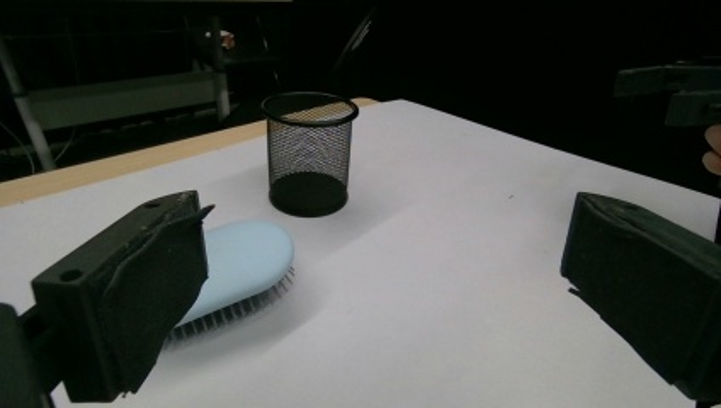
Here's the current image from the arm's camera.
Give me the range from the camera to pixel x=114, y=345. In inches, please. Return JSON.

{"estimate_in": 2.4}

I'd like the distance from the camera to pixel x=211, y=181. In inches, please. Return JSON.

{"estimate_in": 15.9}

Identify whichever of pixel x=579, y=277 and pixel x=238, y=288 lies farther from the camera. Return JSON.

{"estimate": "pixel x=238, y=288"}

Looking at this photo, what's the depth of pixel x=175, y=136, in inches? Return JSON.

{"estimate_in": 76.1}

